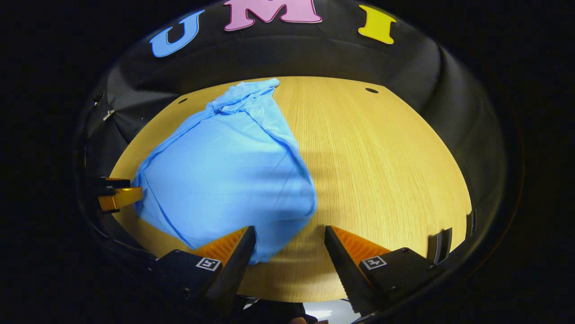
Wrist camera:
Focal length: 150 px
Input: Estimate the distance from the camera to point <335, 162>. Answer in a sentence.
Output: Relative to the camera, point <335, 162> sits at a depth of 0.192 meters.
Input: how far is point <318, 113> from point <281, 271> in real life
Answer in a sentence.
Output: A straight line from point <281, 271> to point <318, 113> would be 0.305 meters long.
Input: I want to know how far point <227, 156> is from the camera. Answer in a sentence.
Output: The z-distance from the camera to point <227, 156> is 0.209 meters.
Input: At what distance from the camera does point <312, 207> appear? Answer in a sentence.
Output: The distance between the lens and point <312, 207> is 0.155 meters.
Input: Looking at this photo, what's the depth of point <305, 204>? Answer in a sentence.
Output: The distance between the camera and point <305, 204> comes out to 0.158 meters.
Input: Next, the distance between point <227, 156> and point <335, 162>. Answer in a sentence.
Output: The direct distance between point <227, 156> and point <335, 162> works out to 0.160 meters.
